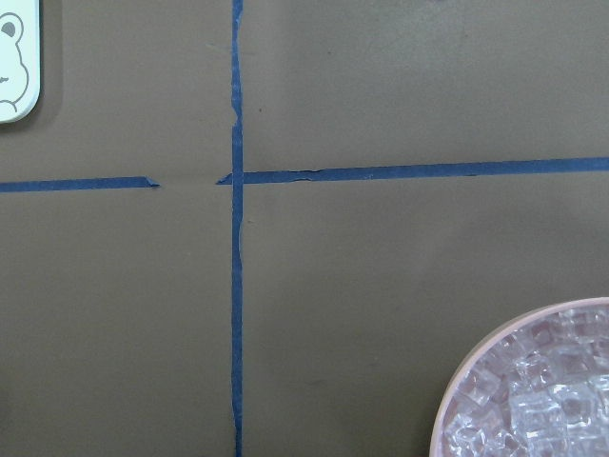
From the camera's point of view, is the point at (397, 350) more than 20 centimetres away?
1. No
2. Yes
2
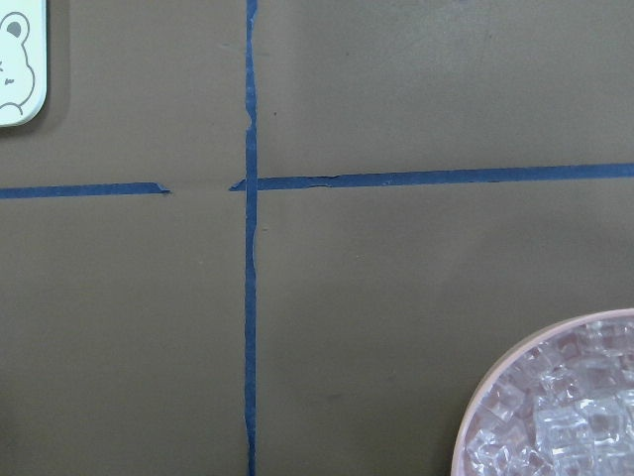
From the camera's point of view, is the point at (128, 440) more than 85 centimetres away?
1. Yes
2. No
2
